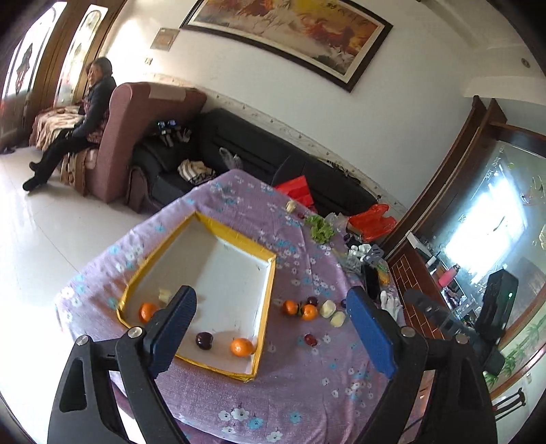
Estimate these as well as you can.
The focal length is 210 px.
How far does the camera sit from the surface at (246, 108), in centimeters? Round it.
169

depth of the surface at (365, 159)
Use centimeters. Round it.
176

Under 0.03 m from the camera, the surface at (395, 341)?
Nope

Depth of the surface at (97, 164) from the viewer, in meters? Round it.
1.04

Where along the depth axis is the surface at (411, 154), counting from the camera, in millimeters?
1626

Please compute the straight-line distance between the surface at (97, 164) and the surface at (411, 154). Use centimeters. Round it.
268

